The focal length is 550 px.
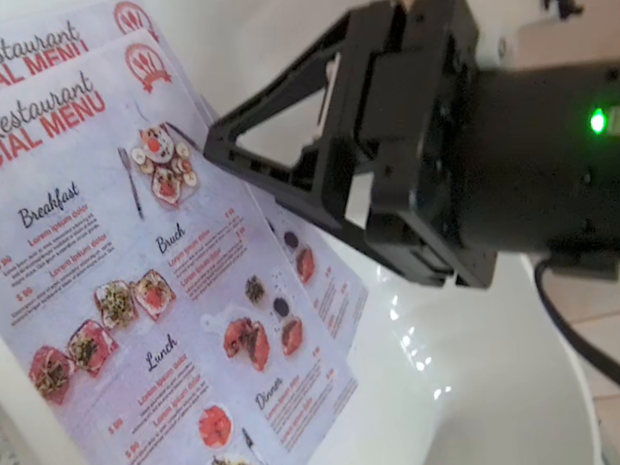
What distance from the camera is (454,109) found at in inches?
7.52

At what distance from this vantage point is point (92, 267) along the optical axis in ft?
0.646

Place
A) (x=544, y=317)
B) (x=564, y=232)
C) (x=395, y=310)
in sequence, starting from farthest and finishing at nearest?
1. (x=395, y=310)
2. (x=544, y=317)
3. (x=564, y=232)

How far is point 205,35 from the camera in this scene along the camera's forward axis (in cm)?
27.8

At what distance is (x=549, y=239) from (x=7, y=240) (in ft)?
0.568

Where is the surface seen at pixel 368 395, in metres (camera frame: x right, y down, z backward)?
(0.028, 0.082, -0.300)

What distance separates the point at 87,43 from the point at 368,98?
121 mm

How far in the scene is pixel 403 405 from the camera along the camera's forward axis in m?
0.319

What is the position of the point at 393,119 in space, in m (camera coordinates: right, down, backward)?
(0.023, -0.031, -0.182)

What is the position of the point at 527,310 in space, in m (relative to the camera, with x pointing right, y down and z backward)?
(0.101, 0.038, -0.299)

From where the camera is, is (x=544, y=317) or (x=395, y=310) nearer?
(x=544, y=317)

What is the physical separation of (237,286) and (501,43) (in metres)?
0.131

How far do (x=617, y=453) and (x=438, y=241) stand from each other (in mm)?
421

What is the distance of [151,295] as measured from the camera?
0.214 m

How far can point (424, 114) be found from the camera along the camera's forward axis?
0.587 ft

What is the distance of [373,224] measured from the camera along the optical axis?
0.180m

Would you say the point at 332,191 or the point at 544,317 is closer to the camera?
the point at 332,191

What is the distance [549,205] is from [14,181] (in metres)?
0.172

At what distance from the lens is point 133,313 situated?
0.206 meters

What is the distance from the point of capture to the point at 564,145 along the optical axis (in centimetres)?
17.9

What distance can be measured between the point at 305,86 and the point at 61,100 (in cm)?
9.4

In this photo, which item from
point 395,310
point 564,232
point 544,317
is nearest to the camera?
point 564,232

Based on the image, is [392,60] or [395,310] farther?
[395,310]
